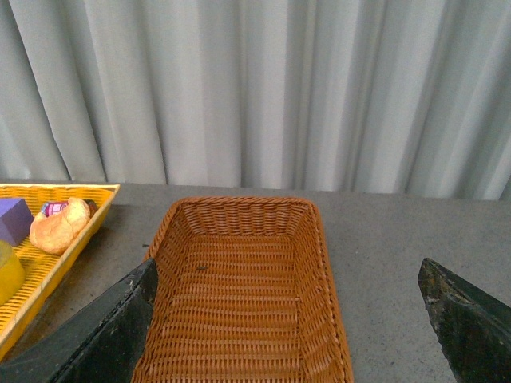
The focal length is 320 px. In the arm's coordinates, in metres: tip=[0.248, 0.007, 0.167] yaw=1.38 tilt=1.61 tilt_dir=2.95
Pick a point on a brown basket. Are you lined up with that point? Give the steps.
Brown basket: at (313, 240)
Spot straight below the gripper: below the image
Error right in the image ≈ 0.070 m
Error up in the image ≈ 0.299 m
Image right, in the arm's axes = (cos(yaw), sin(yaw)) = (cos(1.38), sin(1.38)) = (0.190, 0.982)
Image up, in the arm's axes = (-sin(yaw), cos(yaw)) = (-0.982, 0.190)
Move = error right × image right + error up × image up = 0.070 × (0.190, 0.982) + 0.299 × (-0.982, 0.190) = (-0.280, 0.126) m
Target = tip + move = (0.248, 0.007) + (-0.280, 0.126) = (-0.032, 0.133) m
Distance to move = √((-0.280)² + 0.126²) = 0.307 m
Lined up (within 0.02 m)? 0.307 ≥ 0.02, so no
